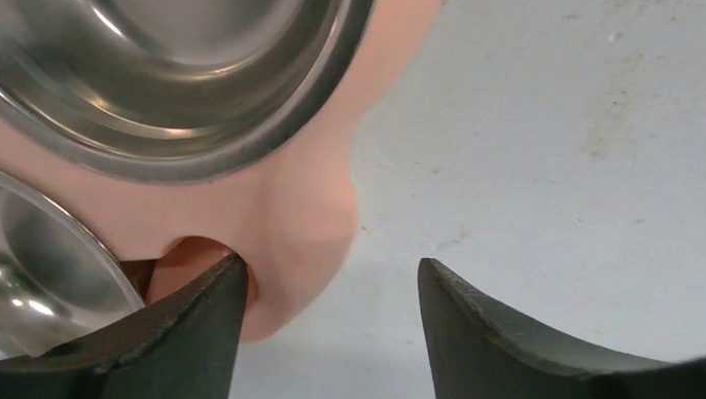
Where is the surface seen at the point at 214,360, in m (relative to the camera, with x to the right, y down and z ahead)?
(-0.036, 0.042, 0.112)

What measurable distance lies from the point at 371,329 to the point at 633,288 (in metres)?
0.110

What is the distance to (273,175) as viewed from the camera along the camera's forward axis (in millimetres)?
122

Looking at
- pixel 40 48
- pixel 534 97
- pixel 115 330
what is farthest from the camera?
pixel 534 97

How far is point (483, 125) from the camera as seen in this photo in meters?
0.158

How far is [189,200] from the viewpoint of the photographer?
129 mm

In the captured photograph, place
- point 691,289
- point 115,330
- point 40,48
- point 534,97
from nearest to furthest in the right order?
point 115,330
point 40,48
point 534,97
point 691,289

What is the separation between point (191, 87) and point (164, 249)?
5.4 cm

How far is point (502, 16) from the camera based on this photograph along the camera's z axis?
0.142 m

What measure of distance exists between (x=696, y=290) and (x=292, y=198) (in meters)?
0.160

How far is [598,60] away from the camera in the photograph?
0.470ft

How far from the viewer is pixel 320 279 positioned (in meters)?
0.153

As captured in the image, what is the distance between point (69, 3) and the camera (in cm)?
13.4

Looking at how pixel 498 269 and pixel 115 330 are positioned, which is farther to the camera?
pixel 498 269

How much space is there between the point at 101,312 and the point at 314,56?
0.181 m

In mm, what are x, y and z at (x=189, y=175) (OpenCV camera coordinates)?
(-46, -7, 123)

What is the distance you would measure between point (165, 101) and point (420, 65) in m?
0.084

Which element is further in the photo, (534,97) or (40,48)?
(534,97)

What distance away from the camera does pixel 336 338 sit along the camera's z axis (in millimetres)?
215

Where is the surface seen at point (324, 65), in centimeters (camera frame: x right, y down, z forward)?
(-0.7, -3.2, 10.5)

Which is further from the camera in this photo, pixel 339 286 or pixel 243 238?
pixel 339 286

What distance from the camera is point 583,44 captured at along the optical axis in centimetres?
14.2

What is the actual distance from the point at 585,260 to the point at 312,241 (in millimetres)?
110
